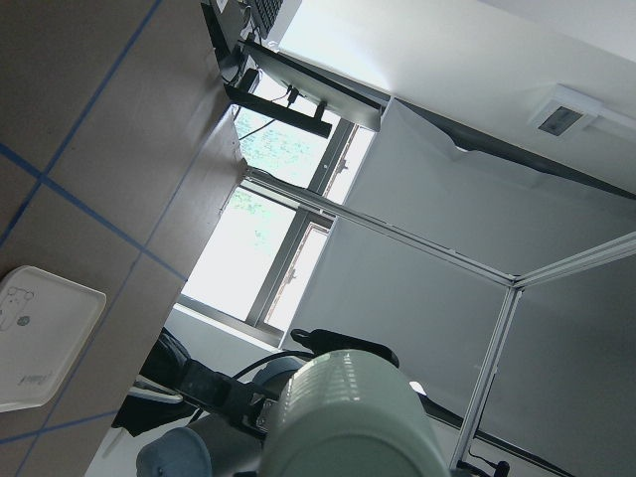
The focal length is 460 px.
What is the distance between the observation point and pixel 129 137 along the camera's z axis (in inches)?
30.02

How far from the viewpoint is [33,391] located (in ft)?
2.606

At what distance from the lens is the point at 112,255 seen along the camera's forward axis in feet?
2.873

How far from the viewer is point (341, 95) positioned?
1012 millimetres

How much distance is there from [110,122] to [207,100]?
32.2 centimetres

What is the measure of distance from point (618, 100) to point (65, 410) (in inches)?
104.47

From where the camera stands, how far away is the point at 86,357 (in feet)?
3.118

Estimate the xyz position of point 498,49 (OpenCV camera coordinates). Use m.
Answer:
(0.896, -0.952, 2.291)

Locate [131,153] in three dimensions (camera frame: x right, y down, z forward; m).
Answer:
(-0.319, -0.149, 0.790)

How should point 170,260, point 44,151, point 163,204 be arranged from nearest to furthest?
point 44,151 → point 163,204 → point 170,260

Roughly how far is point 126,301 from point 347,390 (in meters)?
0.985

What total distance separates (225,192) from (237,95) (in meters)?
0.284

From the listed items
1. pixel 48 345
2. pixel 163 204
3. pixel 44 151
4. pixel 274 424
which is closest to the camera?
pixel 274 424

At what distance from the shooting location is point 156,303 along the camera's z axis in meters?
1.213

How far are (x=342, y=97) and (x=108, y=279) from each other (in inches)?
24.47

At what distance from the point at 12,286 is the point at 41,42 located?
1.079 feet

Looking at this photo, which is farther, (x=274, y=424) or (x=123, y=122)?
(x=123, y=122)

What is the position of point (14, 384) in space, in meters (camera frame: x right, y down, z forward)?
(-0.485, 0.229, 0.733)

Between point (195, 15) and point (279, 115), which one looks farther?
point (279, 115)

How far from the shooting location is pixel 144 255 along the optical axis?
1.012m

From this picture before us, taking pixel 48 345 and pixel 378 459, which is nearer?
pixel 378 459

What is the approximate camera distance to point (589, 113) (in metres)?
2.375

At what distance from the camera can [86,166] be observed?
68.5cm
